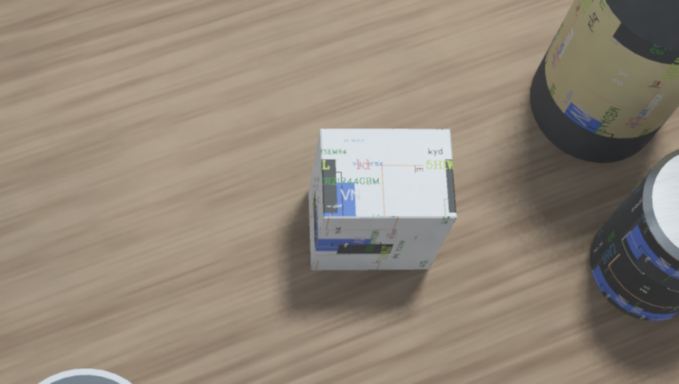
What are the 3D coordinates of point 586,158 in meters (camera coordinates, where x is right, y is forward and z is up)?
(0.160, 0.781, 0.022)

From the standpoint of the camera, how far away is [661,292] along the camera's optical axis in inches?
27.33

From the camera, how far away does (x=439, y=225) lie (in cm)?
67.0

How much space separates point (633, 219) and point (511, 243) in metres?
0.103

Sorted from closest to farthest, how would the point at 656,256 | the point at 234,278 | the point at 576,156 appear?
the point at 656,256
the point at 234,278
the point at 576,156

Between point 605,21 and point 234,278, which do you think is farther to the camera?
point 234,278

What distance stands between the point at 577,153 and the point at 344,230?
190 mm

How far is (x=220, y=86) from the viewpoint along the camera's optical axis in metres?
0.779

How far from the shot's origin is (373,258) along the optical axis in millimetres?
721

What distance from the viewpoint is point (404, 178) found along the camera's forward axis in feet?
2.178

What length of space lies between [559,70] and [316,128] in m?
0.158

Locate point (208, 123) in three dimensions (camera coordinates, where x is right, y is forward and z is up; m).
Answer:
(-0.083, 0.769, 0.044)

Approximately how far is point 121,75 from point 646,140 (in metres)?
0.339

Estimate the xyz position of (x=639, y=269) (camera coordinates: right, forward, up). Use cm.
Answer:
(17.1, 68.8, -4.4)

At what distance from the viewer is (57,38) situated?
2.561ft

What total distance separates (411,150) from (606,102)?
128 mm

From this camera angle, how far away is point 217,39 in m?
0.791

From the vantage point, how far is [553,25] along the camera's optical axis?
0.819 m

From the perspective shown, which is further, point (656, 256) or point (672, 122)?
point (672, 122)

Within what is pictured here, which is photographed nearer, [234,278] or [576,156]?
[234,278]

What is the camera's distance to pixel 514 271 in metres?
0.752

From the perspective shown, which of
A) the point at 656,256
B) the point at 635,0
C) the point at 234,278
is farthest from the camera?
the point at 234,278

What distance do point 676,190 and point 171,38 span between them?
33.6cm
